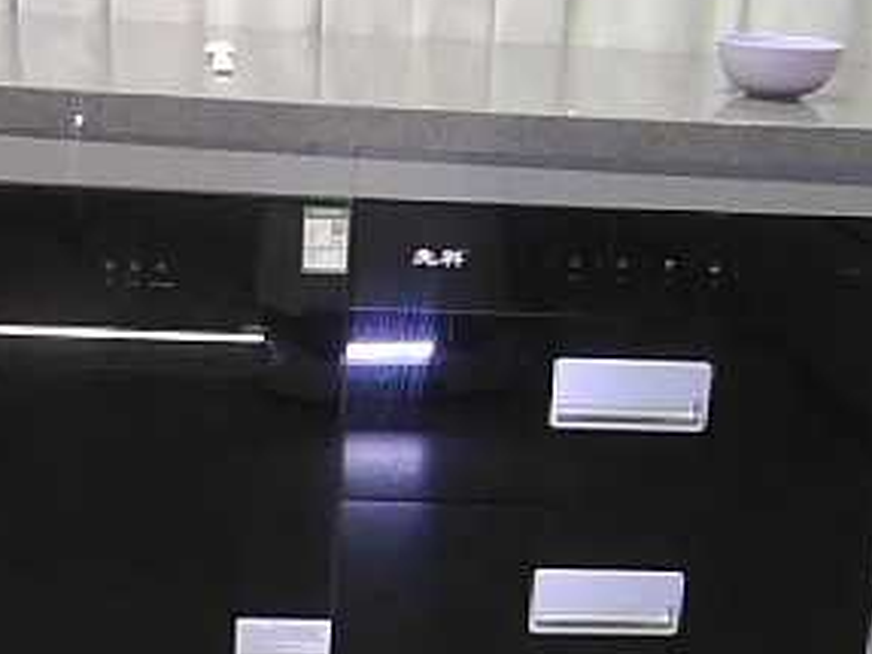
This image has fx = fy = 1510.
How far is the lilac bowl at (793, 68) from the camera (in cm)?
151.0
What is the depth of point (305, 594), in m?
1.576
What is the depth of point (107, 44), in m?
1.680
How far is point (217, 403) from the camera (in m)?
1.489
